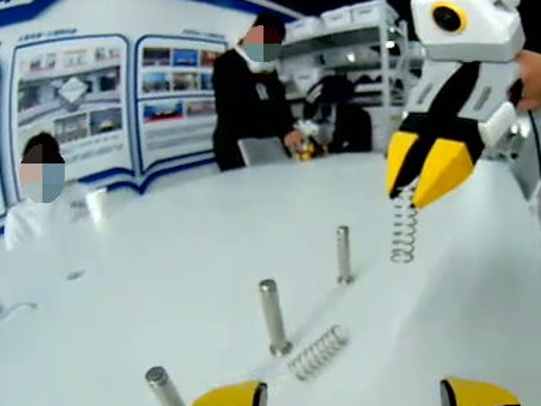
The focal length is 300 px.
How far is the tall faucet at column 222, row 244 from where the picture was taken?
no tall faucet in view

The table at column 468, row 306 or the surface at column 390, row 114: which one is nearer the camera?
the table at column 468, row 306

